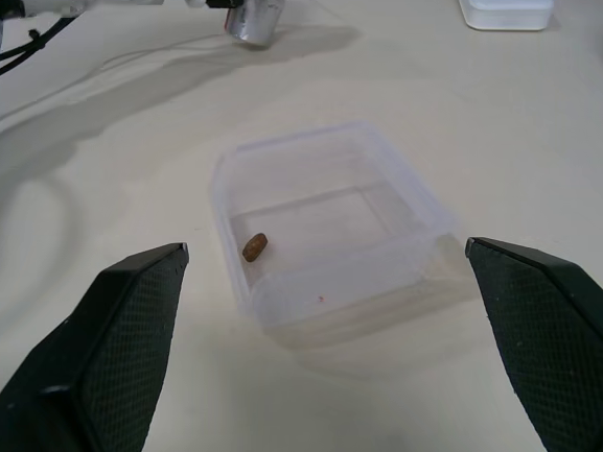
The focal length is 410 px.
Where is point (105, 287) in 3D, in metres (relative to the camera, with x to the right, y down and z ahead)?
(-0.034, 0.011, 0.070)

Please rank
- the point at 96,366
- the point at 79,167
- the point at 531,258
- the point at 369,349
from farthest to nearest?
the point at 79,167, the point at 369,349, the point at 531,258, the point at 96,366

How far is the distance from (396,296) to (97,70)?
1.285ft

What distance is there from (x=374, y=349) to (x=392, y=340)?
1.0 centimetres

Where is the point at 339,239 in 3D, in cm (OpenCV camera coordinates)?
(2.3, 0.8, 26.2)

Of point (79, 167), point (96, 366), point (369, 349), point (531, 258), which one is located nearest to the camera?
point (96, 366)

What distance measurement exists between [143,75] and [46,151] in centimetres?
13.1

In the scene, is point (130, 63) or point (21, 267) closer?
point (21, 267)

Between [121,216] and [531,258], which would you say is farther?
[121,216]

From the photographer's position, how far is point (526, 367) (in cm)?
7.9

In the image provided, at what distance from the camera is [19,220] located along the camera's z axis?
0.943 feet

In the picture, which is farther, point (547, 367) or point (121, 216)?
point (121, 216)

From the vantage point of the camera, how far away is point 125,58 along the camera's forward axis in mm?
441

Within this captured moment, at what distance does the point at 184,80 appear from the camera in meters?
0.41

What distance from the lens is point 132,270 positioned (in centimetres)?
7.5

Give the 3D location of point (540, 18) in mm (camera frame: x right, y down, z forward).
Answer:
(278, -242, 471)

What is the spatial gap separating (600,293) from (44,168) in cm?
37.1

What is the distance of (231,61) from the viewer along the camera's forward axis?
1.436ft

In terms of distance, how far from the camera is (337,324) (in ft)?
0.73

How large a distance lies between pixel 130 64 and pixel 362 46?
0.837 ft

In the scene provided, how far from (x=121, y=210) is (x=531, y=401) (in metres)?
0.28

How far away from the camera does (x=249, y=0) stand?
0.38 meters

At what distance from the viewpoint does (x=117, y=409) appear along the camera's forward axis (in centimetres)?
6.4
